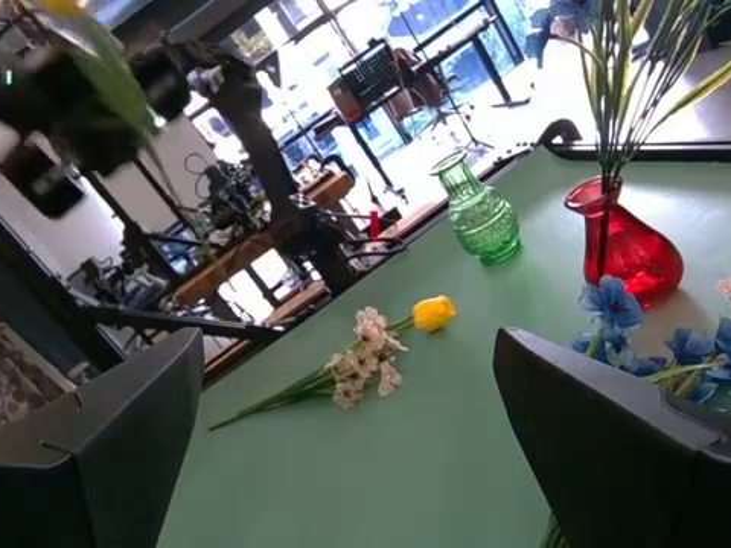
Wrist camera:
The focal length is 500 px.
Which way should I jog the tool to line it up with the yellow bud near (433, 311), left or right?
Right

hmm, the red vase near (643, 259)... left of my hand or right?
Right

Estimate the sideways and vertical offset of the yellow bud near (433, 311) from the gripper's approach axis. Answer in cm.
Right: 11.7 cm, down: 17.4 cm

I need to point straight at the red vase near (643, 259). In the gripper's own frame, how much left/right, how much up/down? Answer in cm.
Right: 24.2 cm, down: 7.0 cm

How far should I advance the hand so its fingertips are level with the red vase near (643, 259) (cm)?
26.2 cm

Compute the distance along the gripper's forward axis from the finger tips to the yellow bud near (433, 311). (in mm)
391 mm

